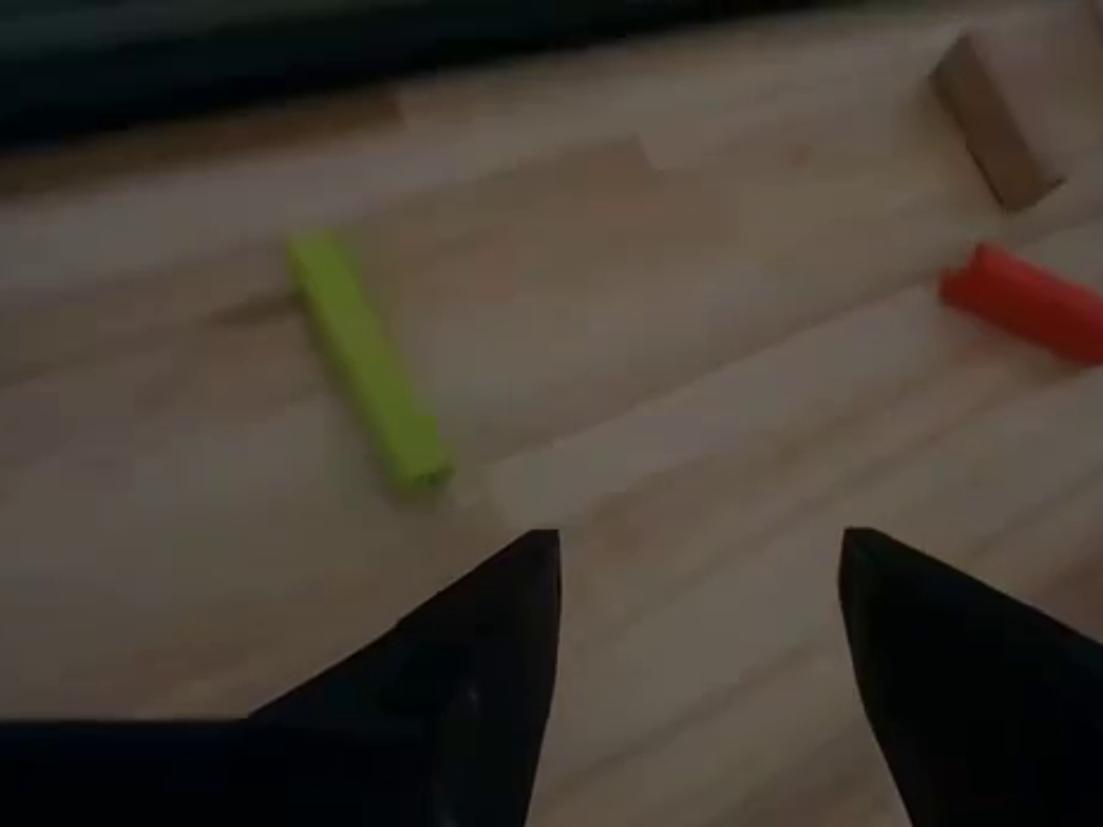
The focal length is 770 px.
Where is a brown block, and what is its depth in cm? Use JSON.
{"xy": [993, 119], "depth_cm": 31.6}
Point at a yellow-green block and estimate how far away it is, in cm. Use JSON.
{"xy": [369, 362], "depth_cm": 19.9}
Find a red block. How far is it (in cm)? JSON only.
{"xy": [1045, 303], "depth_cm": 28.1}
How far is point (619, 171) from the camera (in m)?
0.266
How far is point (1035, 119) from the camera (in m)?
0.313
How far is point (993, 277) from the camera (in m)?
0.278
